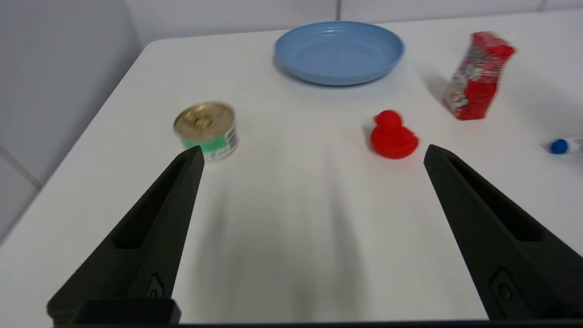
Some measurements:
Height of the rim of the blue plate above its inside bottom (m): 0.021
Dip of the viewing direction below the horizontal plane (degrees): 45
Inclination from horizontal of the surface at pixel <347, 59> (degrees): 1
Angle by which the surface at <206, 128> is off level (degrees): 1
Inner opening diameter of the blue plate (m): 0.183
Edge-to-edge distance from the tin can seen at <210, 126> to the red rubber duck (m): 0.143
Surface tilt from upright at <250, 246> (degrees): 90
